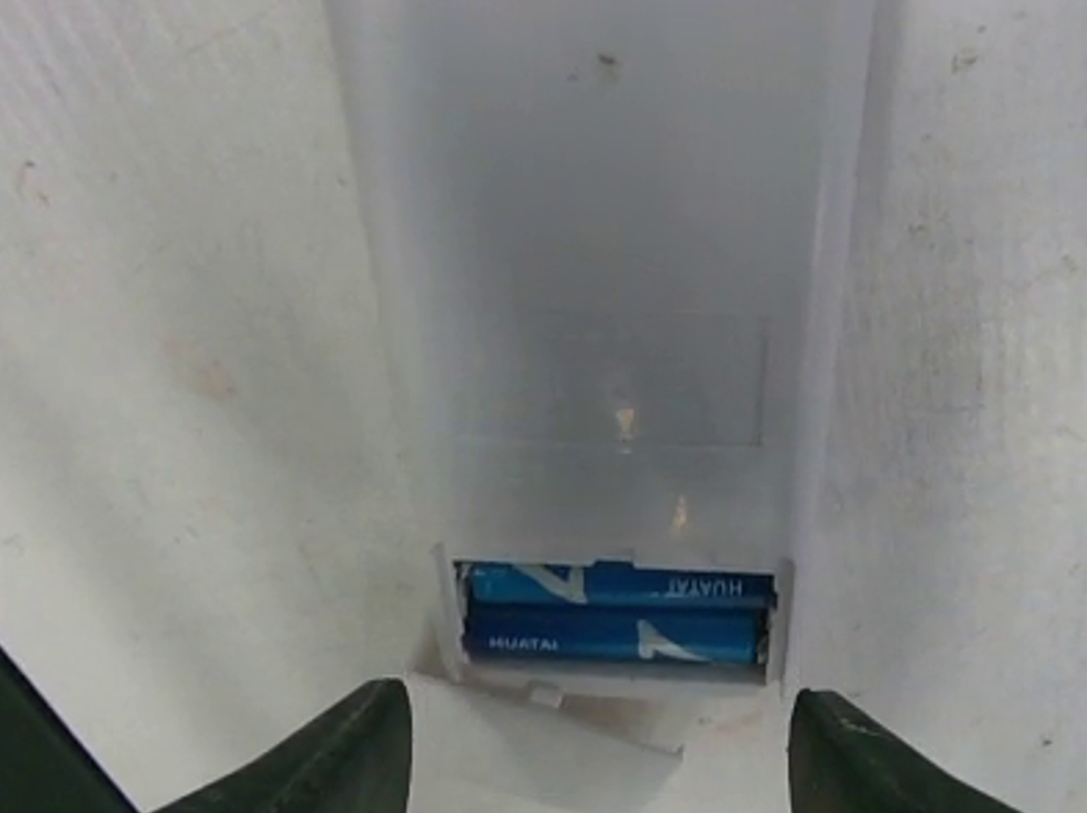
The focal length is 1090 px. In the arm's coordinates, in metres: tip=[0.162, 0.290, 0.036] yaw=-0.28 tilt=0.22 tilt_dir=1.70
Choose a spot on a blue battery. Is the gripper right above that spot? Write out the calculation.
Blue battery: pixel (496, 631)
Spot straight below the gripper: (605, 632)
Gap right in the image ≈ -0.016 m
Gap up in the image ≈ -0.002 m
Image right, in the arm's axes = (cos(yaw), sin(yaw)) = (cos(-0.28), sin(-0.28)) = (0.961, -0.276)
Image up, in the arm's axes = (-sin(yaw), cos(yaw)) = (0.276, 0.961)
Move = gap right × image right + gap up × image up = -0.016 × (0.961, -0.276) + (-0.002) × (0.276, 0.961) = (-0.016, 0.002) m
Goal = tip + move = (0.162, 0.290) + (-0.016, 0.002) = (0.146, 0.292) m
Distance to move = √((-0.016)² + 0.002²) = 0.016 m
Lined up (within 0.02 m)? 0.016 < 0.02, so yes
